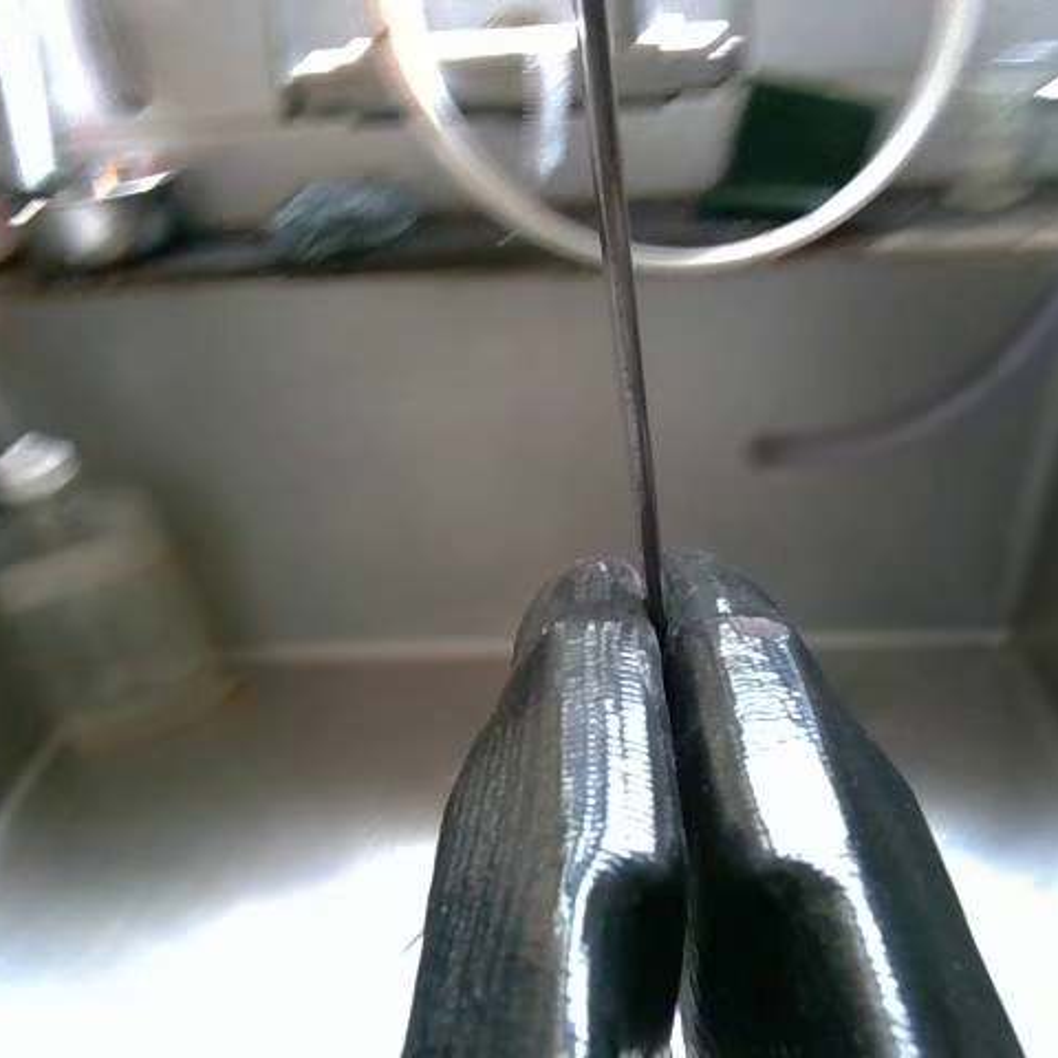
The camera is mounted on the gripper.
Which way does the green sponge travel if it's shoved outward, away from the photo's middle, right or left?
Right.
Turned upside down by a half turn, would the image show the green sponge in its left half?
Yes.
